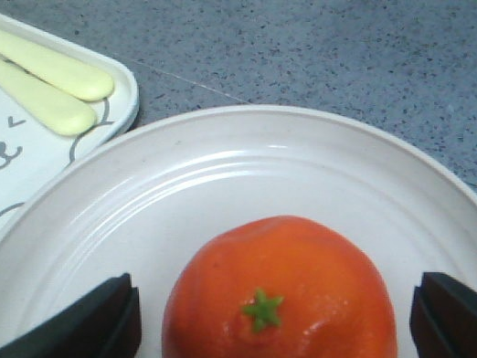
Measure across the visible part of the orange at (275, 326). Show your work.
True size ~ 6.4 cm
Edges: (164, 326), (395, 326)
Size in pixels = 395 - 164 = 231 px
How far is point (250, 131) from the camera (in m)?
0.20
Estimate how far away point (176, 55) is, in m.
0.26
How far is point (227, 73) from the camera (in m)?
0.25
